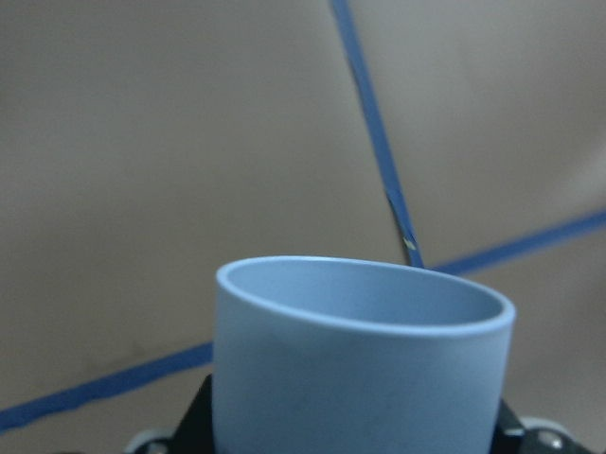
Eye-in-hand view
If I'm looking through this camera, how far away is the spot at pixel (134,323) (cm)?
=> Roughly 20.1 centimetres
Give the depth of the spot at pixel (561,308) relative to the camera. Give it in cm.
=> Roughly 27.8 centimetres
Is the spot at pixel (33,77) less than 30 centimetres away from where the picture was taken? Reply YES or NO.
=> YES
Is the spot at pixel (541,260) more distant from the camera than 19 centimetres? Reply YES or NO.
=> YES
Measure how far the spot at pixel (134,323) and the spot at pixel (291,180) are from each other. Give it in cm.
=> Roughly 10.1 centimetres
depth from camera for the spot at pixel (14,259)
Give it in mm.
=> Roughly 188 millimetres
